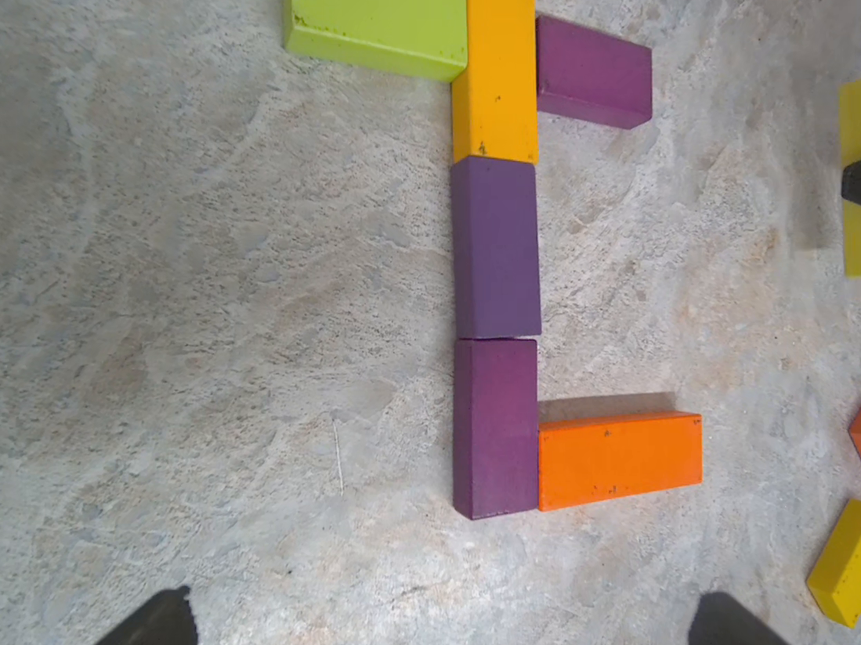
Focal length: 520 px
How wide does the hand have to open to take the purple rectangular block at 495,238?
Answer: I'd say 0.031 meters.
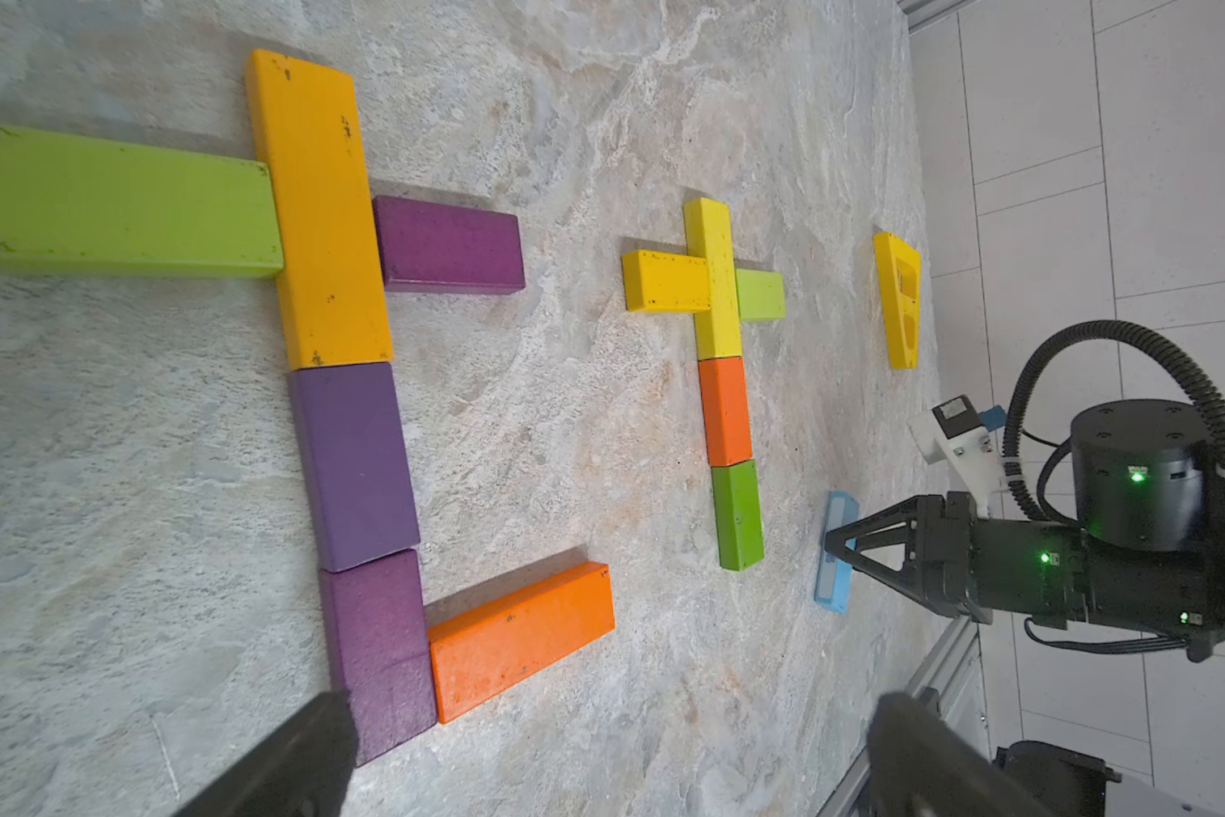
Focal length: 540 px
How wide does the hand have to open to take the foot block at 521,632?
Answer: I'd say 0.032 meters.
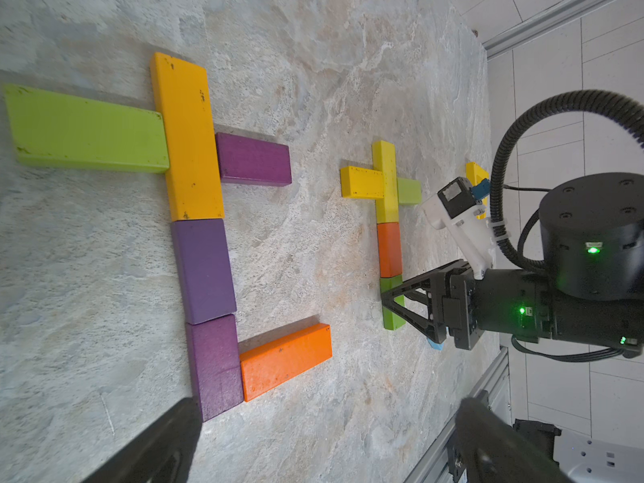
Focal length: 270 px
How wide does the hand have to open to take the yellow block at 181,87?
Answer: I'd say 0.027 meters.
